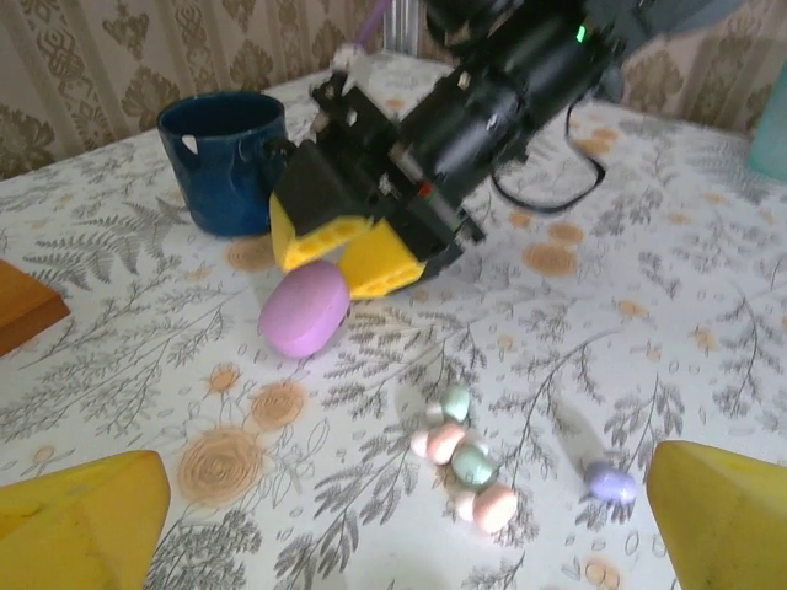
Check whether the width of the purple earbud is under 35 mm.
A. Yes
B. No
A
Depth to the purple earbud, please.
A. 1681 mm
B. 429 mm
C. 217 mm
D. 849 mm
C
